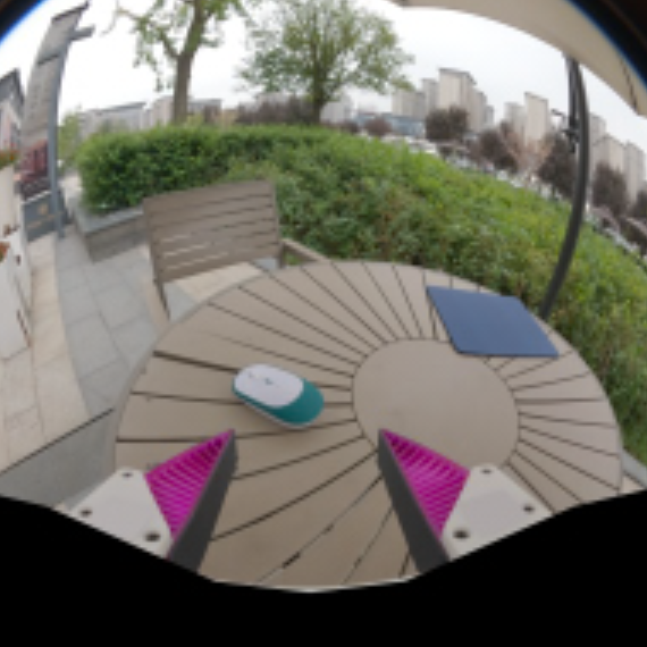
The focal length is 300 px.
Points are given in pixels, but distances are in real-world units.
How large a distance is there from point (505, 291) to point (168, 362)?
1.640 meters

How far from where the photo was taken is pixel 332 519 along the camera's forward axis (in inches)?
8.62

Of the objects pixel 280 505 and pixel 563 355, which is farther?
pixel 563 355

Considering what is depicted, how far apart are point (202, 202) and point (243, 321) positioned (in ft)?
2.025

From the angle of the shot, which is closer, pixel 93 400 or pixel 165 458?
pixel 165 458

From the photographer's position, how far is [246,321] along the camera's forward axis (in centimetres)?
43.5

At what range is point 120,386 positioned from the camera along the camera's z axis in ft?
3.825

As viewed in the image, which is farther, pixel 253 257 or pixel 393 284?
pixel 253 257

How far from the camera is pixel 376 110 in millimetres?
4574

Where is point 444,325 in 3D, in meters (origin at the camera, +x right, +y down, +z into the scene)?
(0.203, 0.003, 0.473)

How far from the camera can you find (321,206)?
7.283ft

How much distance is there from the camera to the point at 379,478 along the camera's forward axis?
25.8cm

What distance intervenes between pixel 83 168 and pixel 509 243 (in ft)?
12.122

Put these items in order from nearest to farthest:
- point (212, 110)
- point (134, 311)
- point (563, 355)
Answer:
point (563, 355), point (134, 311), point (212, 110)

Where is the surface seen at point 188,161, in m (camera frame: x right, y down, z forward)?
(-1.427, -1.746, 2.621)

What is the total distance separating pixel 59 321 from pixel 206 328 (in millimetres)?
1935

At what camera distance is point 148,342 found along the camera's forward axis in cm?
144.2

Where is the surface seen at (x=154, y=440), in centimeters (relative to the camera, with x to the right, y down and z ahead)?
(-17.3, 12.3, 25.5)

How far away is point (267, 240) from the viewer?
0.998m

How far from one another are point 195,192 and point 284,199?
151.5cm

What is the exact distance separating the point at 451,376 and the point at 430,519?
335 millimetres

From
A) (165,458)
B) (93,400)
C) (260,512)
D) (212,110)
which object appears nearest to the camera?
(260,512)

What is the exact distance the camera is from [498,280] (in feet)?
4.690
